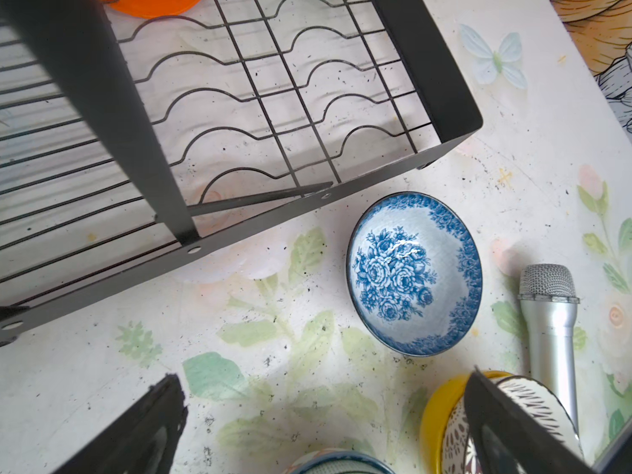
Operator: Lateral shift needed to align the end effector with the yellow bowl seen at [444, 398] in mm? Return JSON. Count left as positive.
Robot: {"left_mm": -93}
Operator: What's the approach-axis offset to the orange bowl seen at [149, 2] from the fingertips in mm? Return JSON.
Robot: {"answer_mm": 240}
Operator: Should the end effector go left or right so it's aligned with the rack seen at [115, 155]? Return JSON.
Robot: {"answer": "left"}
Operator: Please say distance from gripper finger tip until the silver microphone. Answer in mm. Return JSON.
Robot: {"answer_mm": 277}
Operator: Check whether the blue floral bowl seen at [413, 260] lies right of the TCP. Return JSON.
Robot: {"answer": true}
Operator: In the direction the gripper is pointing, how far off is the rack in mm? Return JSON.
Robot: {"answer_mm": 16}
Operator: On which side, left or right, of the fingers is the orange bowl seen at [149, 2]? Return JSON.
Robot: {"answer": "left"}
Operator: Would the hand remain short of the yellow bowl seen at [444, 398] following a 100 mm forward move along its axis? Return JSON.
Robot: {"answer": false}
